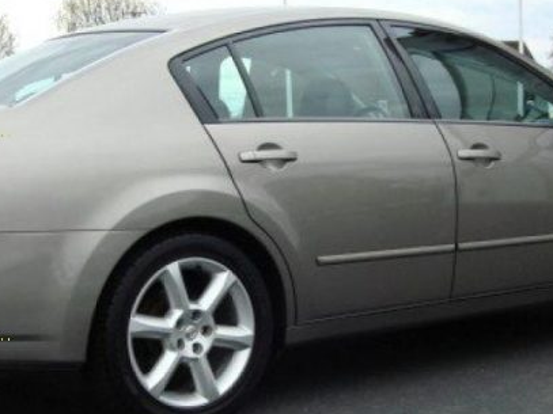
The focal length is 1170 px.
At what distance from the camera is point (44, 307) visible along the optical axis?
3693 millimetres

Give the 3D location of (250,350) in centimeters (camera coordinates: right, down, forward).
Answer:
(-9, 51, 415)

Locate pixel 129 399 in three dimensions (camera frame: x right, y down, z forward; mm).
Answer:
(-487, 640, 3854)

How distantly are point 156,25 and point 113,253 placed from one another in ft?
3.83

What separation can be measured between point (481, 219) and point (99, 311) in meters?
1.75

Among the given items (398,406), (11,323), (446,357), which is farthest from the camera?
(446,357)

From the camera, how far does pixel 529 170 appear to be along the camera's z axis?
16.5 feet

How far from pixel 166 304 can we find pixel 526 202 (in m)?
1.75

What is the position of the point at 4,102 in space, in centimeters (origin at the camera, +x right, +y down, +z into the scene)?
(-93, -36, 403)

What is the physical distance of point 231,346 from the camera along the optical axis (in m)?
4.11

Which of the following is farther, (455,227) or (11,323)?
(455,227)

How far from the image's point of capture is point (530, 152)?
5065 millimetres

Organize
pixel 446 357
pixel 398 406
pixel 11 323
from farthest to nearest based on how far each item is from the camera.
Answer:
pixel 446 357 > pixel 398 406 > pixel 11 323

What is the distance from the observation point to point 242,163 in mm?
4154

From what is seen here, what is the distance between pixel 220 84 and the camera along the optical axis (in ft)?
14.1

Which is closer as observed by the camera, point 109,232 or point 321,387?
point 109,232

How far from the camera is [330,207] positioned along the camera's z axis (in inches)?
171

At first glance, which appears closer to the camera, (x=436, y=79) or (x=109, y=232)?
(x=109, y=232)

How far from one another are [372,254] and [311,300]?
32cm

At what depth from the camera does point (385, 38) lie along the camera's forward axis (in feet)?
15.9

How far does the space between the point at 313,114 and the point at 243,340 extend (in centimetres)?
92

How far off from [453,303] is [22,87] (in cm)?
192

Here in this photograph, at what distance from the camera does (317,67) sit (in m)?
4.59
